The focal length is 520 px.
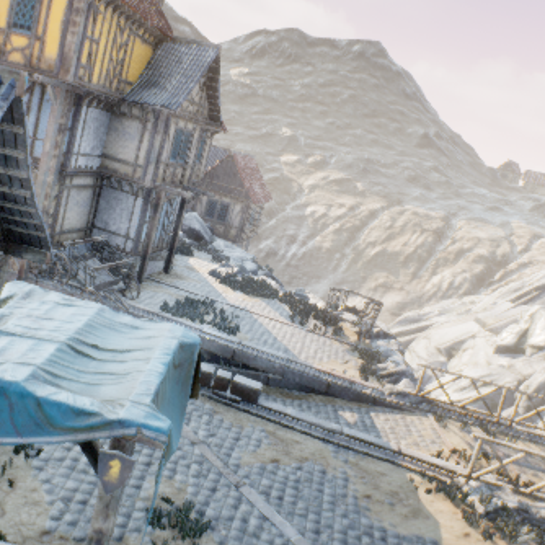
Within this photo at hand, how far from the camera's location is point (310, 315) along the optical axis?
2320cm

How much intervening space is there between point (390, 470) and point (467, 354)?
34.3m

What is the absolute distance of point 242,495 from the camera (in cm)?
1022

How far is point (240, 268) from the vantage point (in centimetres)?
2710

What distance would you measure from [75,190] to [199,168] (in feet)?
30.7

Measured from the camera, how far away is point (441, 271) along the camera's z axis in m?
62.9

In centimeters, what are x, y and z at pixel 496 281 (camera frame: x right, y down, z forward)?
(2467, 75, 6114)

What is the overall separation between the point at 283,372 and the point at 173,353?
968 cm

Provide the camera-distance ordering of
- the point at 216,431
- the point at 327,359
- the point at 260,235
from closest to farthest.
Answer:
the point at 216,431 < the point at 327,359 < the point at 260,235

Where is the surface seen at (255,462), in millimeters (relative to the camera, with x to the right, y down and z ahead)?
(-419, 3976, 11385)

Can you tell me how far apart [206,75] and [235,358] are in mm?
12026

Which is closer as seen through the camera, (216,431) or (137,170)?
(216,431)

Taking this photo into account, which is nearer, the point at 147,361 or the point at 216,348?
the point at 147,361

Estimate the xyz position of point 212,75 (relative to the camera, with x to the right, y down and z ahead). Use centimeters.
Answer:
(-256, -833, 2134)

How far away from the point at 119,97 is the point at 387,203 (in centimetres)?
6550

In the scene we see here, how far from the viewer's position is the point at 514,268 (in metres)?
62.9

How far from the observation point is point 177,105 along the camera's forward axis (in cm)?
1868

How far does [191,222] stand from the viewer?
32037 mm

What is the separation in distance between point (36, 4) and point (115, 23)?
2645 millimetres

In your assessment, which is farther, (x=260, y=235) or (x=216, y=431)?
(x=260, y=235)

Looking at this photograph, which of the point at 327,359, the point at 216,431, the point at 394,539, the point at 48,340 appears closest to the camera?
the point at 48,340

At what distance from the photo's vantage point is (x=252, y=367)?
17424 mm

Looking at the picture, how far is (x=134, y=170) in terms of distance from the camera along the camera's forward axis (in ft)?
64.8
